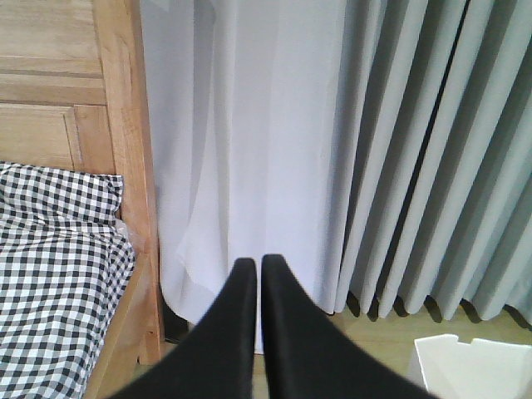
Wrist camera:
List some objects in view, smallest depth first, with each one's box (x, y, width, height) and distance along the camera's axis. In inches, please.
black white checkered bedding: [0, 161, 134, 237]; 26.9 in
white plastic bin: [407, 334, 125, 65]; 28.6 in
wooden bed frame: [0, 0, 163, 398]; 30.6 in
white sheer curtain: [141, 0, 391, 323]; 40.9 in

